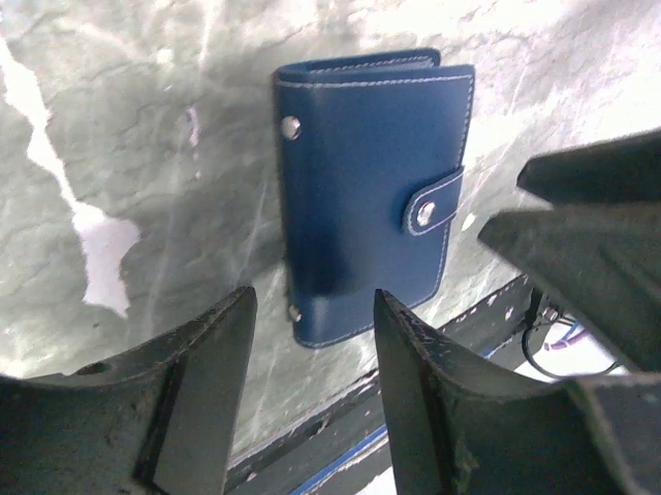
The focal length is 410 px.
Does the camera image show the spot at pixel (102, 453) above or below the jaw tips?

below

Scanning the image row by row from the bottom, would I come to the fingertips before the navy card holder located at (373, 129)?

yes

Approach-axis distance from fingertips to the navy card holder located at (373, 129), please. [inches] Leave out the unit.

1.2

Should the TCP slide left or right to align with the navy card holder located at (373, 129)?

right

